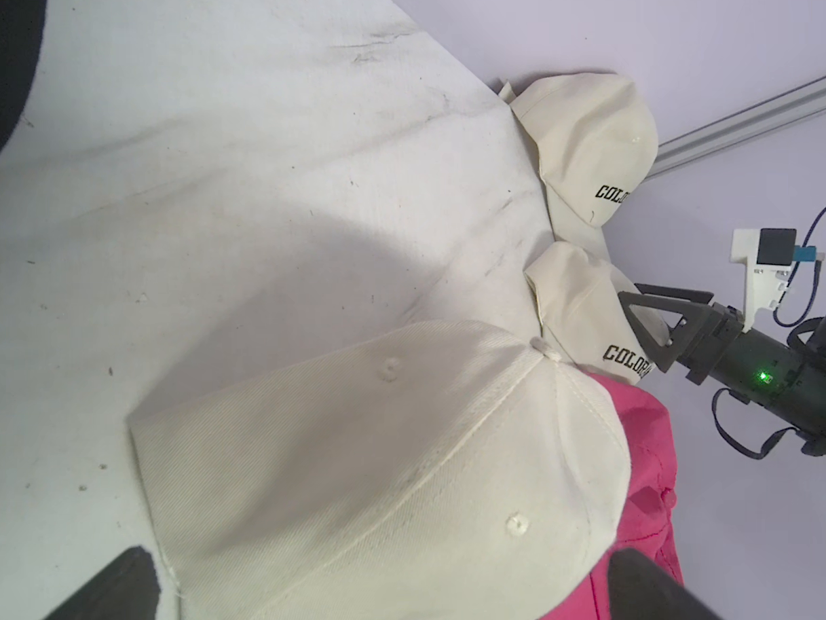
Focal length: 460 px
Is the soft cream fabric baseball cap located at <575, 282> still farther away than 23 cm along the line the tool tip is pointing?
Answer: Yes
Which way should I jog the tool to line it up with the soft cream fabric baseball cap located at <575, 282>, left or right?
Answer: Right
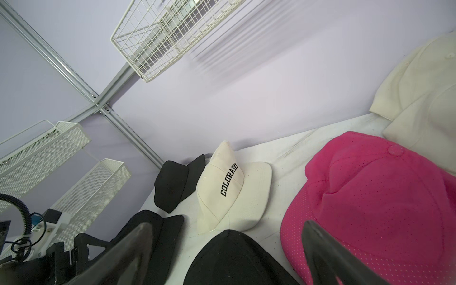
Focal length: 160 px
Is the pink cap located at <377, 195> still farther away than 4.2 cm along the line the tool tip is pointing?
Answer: Yes
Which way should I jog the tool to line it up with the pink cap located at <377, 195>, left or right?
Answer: Right
